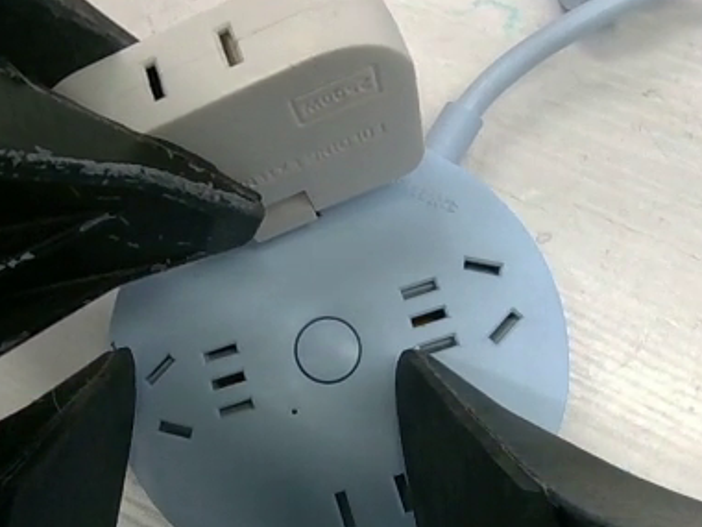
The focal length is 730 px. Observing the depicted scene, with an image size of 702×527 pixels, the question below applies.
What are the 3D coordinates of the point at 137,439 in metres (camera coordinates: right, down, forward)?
(-0.046, 0.038, 0.153)

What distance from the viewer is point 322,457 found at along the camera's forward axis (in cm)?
15.2

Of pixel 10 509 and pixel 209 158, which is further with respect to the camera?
pixel 209 158

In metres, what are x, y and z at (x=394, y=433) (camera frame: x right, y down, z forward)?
(0.009, 0.036, 0.153)

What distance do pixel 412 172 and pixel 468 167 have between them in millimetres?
37

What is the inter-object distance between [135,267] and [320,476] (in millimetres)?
60

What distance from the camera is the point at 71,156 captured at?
8.7 cm

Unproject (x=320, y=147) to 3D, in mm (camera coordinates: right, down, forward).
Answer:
(-6, -20, 129)

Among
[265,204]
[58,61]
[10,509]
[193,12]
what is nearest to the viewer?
[10,509]

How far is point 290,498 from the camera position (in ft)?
0.497

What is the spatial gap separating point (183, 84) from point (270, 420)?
0.248 ft

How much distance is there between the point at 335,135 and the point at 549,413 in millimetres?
72

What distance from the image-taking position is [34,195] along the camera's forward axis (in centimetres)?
9.2

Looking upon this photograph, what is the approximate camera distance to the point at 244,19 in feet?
0.363

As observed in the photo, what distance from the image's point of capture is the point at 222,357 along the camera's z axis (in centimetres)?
15.5

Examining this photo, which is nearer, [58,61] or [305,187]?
[58,61]

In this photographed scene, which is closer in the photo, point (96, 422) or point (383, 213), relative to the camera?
point (96, 422)

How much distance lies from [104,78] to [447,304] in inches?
3.29

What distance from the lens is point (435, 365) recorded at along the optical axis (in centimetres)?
13.8

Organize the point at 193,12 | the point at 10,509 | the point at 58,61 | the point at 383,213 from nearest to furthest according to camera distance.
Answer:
1. the point at 10,509
2. the point at 58,61
3. the point at 383,213
4. the point at 193,12

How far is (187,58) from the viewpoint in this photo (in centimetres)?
11.1

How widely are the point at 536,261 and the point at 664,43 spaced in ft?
0.267

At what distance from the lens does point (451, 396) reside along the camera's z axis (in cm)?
11.8
